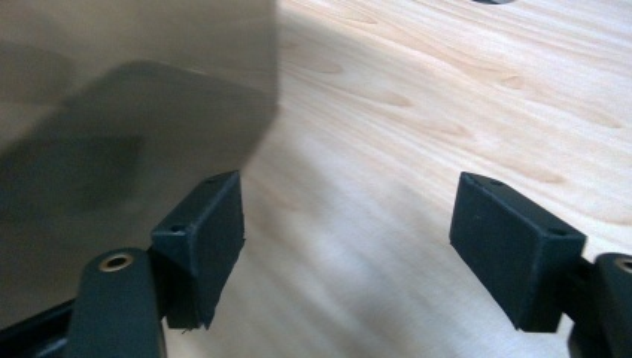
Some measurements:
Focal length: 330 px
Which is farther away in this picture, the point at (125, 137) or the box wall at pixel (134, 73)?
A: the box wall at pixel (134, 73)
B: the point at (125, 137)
A
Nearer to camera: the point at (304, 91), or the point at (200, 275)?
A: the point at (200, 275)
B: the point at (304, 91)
A
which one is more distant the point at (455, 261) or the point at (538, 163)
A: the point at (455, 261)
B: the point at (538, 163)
B
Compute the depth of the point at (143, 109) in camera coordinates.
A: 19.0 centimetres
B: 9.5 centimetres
A
